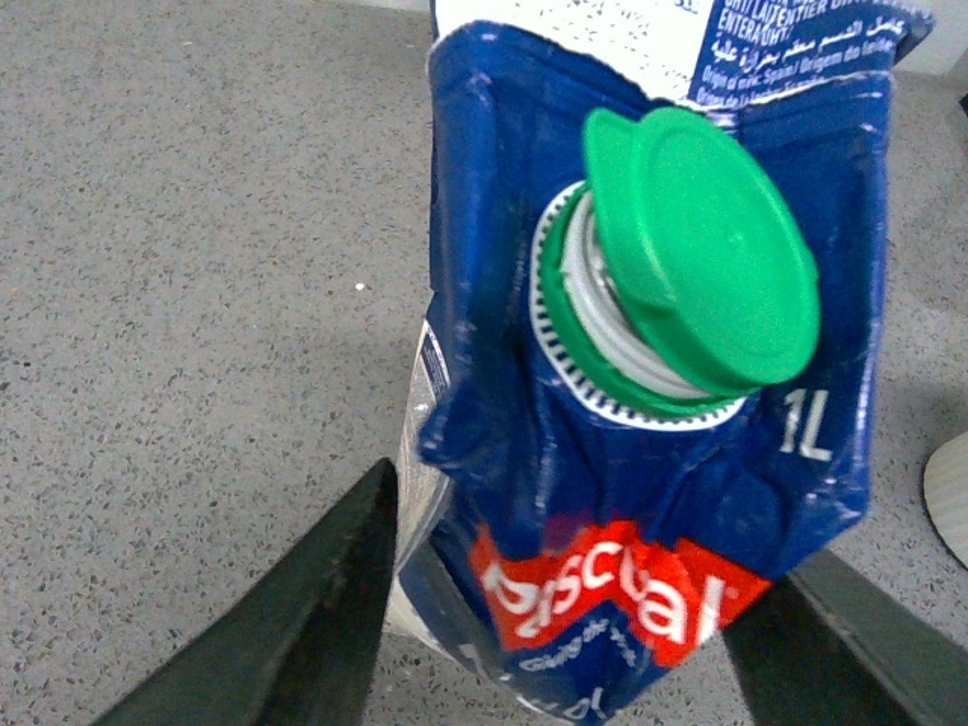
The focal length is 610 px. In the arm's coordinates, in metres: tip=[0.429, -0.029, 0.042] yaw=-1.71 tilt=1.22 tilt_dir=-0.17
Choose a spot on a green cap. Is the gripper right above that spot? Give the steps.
Green cap: pixel (698, 263)
Spot straight below the gripper: (536, 499)
Offset right in the image: about 0.007 m
Offset up in the image: about -0.001 m
Image right, in the arm's axes = (cos(yaw), sin(yaw)) = (cos(-1.71), sin(-1.71)) = (-0.139, -0.990)
Image up, in the arm's axes = (-sin(yaw), cos(yaw)) = (0.990, -0.139)
Move = offset right * image right + offset up * image up = 0.007 * (-0.139, -0.990) + (-0.001) * (0.990, -0.139) = (-0.002, -0.007) m
Target = tip + move = (0.429, -0.029) + (-0.002, -0.007) = (0.427, -0.036) m
Length of the move = sqrt((-0.002)^2 + (-0.007)^2) = 0.007 m
Lined up (within 0.02 m)? 0.007 < 0.02, so yes
